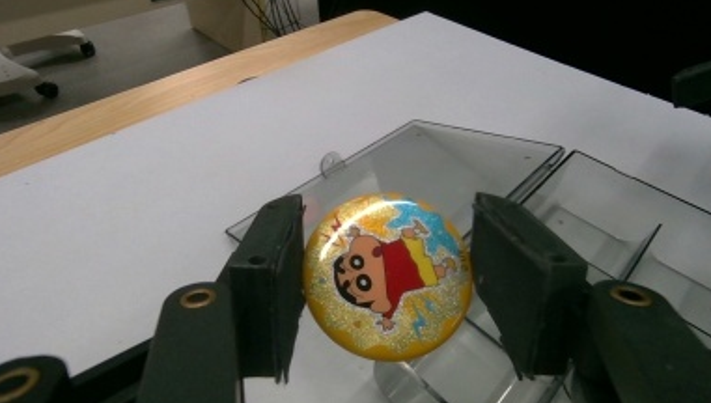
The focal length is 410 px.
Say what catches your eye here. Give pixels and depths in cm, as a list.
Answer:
- lid [437, 161]: 30.9 cm
- badge [385, 277]: 8.7 cm

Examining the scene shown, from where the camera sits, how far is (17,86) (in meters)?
1.33

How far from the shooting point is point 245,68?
442mm

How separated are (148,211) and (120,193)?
3.0 centimetres

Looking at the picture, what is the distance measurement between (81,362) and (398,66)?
357 mm

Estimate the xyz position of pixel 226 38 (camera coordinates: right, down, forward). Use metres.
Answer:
(-0.544, -0.689, 1.694)

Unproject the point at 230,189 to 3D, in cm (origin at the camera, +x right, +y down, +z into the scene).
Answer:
(-8.7, -0.8, 27.9)

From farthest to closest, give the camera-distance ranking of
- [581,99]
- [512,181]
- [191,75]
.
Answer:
[191,75] > [581,99] > [512,181]

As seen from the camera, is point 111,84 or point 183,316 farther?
point 111,84

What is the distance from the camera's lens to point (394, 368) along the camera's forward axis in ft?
0.64

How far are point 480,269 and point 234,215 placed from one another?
0.20 m

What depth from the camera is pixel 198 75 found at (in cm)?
42.6

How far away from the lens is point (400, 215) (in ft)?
0.31

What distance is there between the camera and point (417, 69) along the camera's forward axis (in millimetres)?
411

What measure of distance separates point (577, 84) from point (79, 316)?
1.474 feet

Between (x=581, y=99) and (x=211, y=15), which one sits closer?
(x=581, y=99)

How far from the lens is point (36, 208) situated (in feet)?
0.84

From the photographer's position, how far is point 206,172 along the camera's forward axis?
0.29 meters
